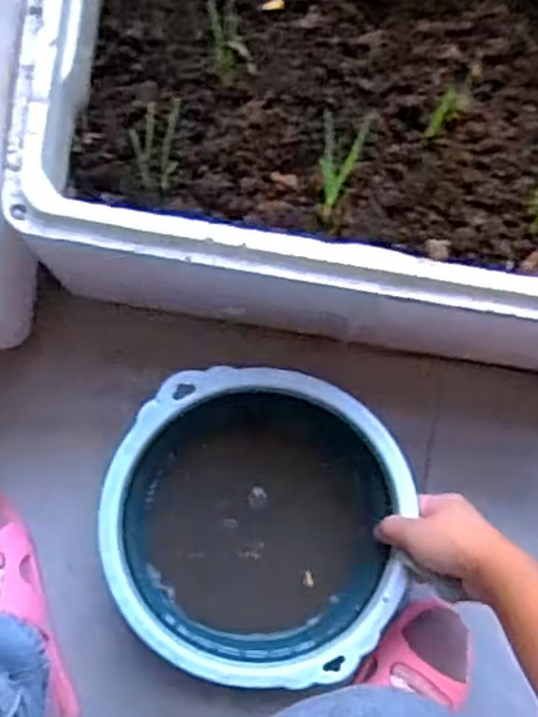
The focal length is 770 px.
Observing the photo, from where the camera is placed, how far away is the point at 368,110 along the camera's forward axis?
23.06 inches

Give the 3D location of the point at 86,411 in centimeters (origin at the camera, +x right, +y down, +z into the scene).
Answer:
(-15.5, 4.7, 65.1)

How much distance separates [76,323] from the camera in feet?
2.149

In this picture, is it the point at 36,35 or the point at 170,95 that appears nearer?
the point at 36,35

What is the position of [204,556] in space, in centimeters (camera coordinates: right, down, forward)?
(-5.3, 15.9, 59.5)

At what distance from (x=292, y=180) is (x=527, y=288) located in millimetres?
178

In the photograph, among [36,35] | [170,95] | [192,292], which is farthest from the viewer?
[192,292]

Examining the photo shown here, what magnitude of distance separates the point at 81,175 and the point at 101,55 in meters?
0.086

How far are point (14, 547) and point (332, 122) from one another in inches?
15.69

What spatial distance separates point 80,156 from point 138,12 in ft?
0.354

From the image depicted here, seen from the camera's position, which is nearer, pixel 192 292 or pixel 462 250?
pixel 462 250

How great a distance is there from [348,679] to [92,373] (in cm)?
32.8

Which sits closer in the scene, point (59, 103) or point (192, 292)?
point (59, 103)

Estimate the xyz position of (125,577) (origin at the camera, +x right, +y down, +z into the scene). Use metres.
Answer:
(-0.109, 0.165, 0.555)

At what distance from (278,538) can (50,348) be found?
247mm

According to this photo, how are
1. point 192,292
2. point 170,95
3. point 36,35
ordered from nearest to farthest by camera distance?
1. point 36,35
2. point 170,95
3. point 192,292

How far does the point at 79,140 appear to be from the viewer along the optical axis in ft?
1.902

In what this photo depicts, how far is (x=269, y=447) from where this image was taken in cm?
61.2

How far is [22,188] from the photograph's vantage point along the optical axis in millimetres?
508

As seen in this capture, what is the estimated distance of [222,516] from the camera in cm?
60.4

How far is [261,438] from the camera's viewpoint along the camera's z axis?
612 millimetres

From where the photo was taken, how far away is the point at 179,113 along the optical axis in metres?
0.574

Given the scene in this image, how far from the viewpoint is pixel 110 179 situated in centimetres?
58.1
